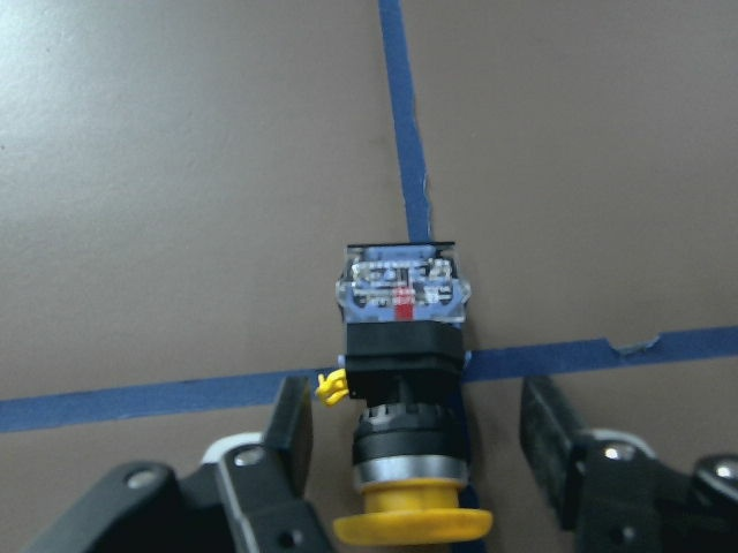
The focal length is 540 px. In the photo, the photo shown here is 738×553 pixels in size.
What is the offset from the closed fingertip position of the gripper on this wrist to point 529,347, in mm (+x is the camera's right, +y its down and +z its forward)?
(37, -15, 13)

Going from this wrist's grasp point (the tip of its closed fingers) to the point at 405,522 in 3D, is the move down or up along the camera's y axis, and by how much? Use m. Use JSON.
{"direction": "down", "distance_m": 0.019}

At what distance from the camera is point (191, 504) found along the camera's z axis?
103mm

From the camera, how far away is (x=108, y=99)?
21.9cm

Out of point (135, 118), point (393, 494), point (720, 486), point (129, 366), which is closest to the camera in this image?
point (720, 486)

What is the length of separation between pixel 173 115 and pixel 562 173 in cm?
15.3

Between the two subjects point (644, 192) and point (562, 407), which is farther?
point (644, 192)

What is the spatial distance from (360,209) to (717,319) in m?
0.125

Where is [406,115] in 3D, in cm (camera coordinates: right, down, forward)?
(1.1, -6.3, 21.4)

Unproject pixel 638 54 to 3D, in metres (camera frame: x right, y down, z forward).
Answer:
(0.110, -0.093, 0.227)

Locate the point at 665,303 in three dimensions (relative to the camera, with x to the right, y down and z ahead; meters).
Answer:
(0.095, 0.010, 0.178)

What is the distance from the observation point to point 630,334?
0.173m

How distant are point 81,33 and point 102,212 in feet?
0.320

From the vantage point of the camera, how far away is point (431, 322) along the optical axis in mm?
145

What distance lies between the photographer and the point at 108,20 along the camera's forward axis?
0.786 feet

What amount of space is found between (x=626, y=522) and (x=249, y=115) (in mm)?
190

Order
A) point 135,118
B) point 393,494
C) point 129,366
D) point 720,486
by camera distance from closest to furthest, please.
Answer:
1. point 720,486
2. point 393,494
3. point 129,366
4. point 135,118

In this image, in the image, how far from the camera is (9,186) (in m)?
0.201

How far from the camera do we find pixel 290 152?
20.7 cm

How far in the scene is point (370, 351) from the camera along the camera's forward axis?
0.140 meters

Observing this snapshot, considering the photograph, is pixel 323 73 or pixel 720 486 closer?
pixel 720 486

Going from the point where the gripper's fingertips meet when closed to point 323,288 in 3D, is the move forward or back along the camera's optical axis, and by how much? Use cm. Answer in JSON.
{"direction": "forward", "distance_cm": 2.3}

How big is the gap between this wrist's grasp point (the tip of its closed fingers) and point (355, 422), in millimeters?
20

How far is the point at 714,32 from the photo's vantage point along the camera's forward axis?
0.761 ft

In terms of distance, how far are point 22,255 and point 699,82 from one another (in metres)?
0.268

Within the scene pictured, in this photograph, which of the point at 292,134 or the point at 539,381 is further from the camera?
the point at 292,134

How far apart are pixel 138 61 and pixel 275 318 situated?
135 millimetres
